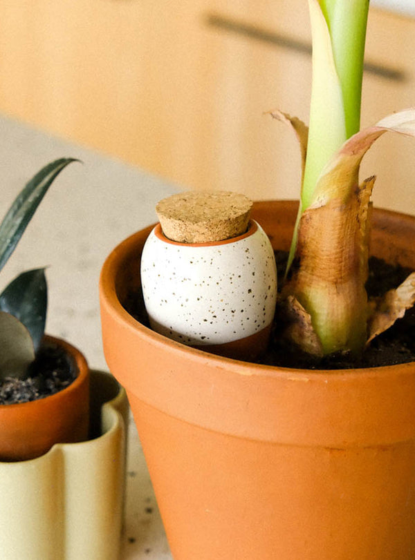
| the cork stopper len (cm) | 4.7 |
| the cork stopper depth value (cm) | 58.1 |
